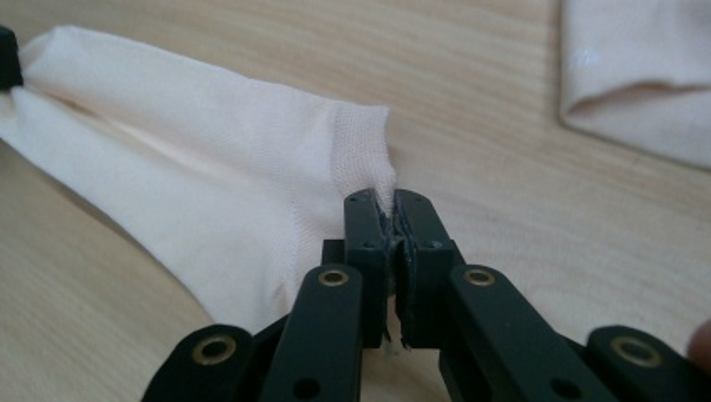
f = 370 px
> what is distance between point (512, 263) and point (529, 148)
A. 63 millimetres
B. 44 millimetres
B
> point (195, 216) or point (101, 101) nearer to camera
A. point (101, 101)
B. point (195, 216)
B
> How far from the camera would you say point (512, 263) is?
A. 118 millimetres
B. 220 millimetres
A
